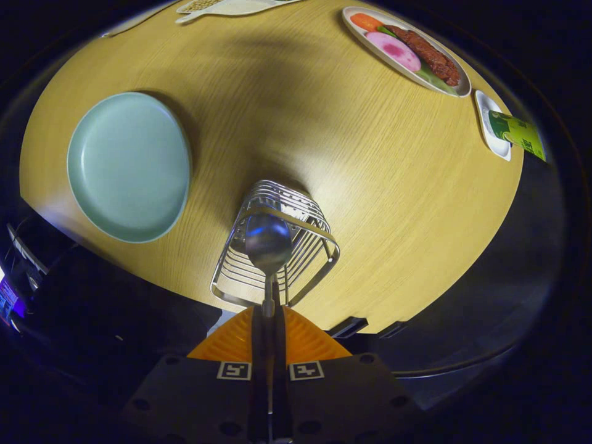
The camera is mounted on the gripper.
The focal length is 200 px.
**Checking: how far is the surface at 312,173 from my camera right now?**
Estimated at 7.9 inches.

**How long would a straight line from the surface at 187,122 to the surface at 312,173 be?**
I'd say 5.6 inches.

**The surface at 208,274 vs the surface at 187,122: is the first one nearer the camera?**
Nope

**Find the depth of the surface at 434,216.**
Maybe 9.3 inches.

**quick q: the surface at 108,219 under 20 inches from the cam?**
Yep

